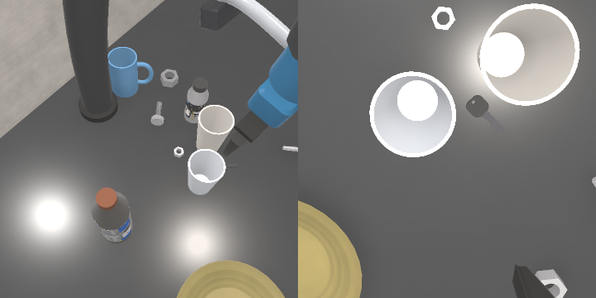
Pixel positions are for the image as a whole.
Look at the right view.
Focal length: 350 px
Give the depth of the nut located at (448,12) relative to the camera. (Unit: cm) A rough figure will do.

32 cm

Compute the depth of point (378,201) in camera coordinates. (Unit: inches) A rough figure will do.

15 in

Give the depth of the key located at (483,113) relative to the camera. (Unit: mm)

357 mm

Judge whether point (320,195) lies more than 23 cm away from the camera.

Yes

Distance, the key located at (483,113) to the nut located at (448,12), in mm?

103 mm

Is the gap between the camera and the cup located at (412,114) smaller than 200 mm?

No

